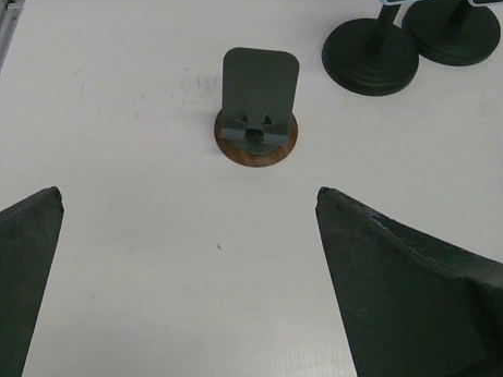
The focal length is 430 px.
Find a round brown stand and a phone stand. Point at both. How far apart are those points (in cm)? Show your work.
Round brown stand: pixel (240, 157), depth ≈ 47.0 cm
Phone stand: pixel (369, 55), depth ≈ 50.9 cm
Offset in the image plane ≈ 20.0 cm
Depth offset = 50.9 − 47.0 = 3.9 cm
Distance = √(offset in the image plane² + depth offset²) = √(20.0² + 3.9²) = 20.4 cm
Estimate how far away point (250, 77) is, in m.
0.392
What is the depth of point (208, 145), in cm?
48.6
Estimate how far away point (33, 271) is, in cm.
12.3
